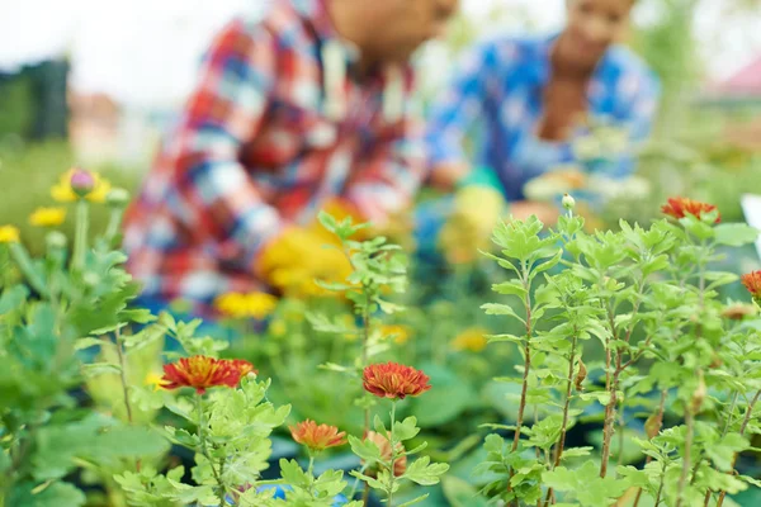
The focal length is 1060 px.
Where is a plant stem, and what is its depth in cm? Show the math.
Position in the image: (525, 365)
Edges: (510, 489), (523, 261)
Size in the image = sqrt((523 - 510)^2 + (489 - 261)^2) = 228 px
Physical size ≈ 16.8 cm
Depth = focal length * physical size / size in the image = 1060 * 16.8 / 228 = 78.1 cm
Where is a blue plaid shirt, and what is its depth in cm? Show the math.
Position in the image: (518, 109)
Edges: (429, 124), (657, 89)
Size in the image = sqrt((657 - 429)^2 + (124 - 89)^2) = 231 px
Physical size ≈ 46.6 cm
Depth = focal length * physical size / size in the image = 1060 * 46.6 / 231 = 213.8 cm
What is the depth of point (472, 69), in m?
2.14
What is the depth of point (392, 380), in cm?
74.8
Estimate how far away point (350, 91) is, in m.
1.76
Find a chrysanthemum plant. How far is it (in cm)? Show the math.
Position in the image: (364, 293)
Edges: (364, 224), (364, 430)
Size in the image = 430 - 224 = 206 px
Physical size ≈ 16.0 cm
Depth = focal length * physical size / size in the image = 1060 * 16.0 / 206 = 82.3 cm
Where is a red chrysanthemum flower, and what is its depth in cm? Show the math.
Position in the image: (204, 373)
Edges: (161, 379), (253, 369)
Size in the image = sqrt((253 - 161)^2 + (379 - 369)^2) = 93 px
Physical size ≈ 6.3 cm
Depth = focal length * physical size / size in the image = 1060 * 6.3 / 93 = 71.8 cm
